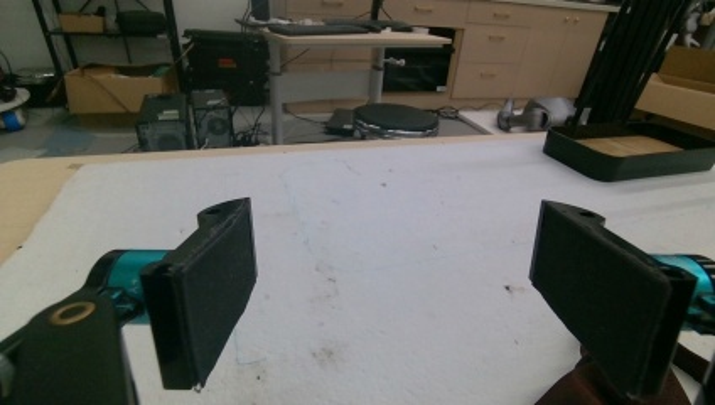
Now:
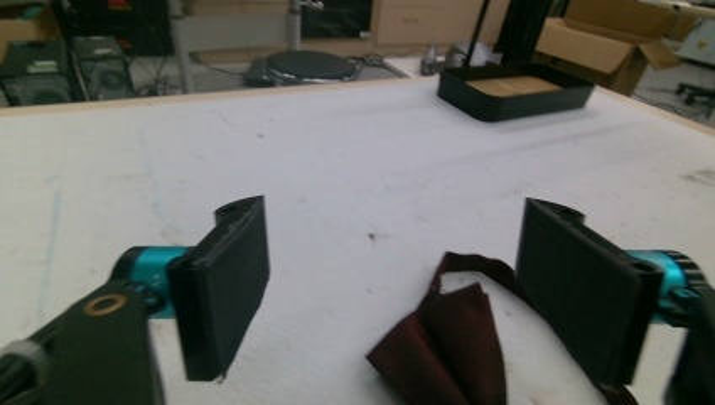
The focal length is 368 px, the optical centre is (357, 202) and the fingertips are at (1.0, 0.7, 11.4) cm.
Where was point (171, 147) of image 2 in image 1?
[308, 191]
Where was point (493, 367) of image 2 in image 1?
out of view
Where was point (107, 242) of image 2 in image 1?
[273, 271]
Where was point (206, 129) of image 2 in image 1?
[335, 176]
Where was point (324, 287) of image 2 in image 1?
[472, 334]
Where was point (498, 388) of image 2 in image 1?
out of view
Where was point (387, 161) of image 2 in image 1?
[506, 215]
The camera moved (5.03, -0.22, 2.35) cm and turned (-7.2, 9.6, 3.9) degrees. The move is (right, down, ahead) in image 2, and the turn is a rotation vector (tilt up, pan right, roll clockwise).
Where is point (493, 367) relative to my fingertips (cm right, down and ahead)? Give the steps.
Same point in image 1: out of view, so can't triangulate
Depth ≈ 14.7 cm
Right of the camera = (x - centre x) * depth / focal length = (493 - 357) * 14.7 / 368 = 5.4 cm
Down from the camera = (y - centre y) * depth / focal length = (367 - 202) * 14.7 / 368 = 6.6 cm
From the fingertips = (right, down, depth) - fingertips = (5.4, 6.6, 14.7) - (1.0, 0.7, 11.4) = (4.4, 5.9, 3.3) cm
Would closing now pinch that exact spot? no
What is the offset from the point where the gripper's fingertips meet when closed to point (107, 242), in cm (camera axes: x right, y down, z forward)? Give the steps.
Same point in image 1: (273, 271)
Lens distortion: small
With the camera's turn undone = (273, 271) rotated by (7.2, -9.6, -3.9) degrees = (211, 234)
Parallax in x = 211 - 107 = 104 px
Pixels from centre = 211 - 357 = -146 px
Depth = (focal length * move right - pixels from centre * move ahead) / parallax = (368 * 5.03 - (-146) * 2.35) / 104 = (1851.04 - (-343.1)) / 104 = 2194.14 / 104 = 21.1 cm
Right of the camera ≈ -14.6 cm
Down from the camera ≈ 2.3 cm
From the fingertips = (right, down, depth) - fingertips = (-14.6, 2.3, 21.1) - (1.0, 0.7, 11.4) = (-15.6, 1.6, 9.7) cm
Would closing now pinch that exact spot? no
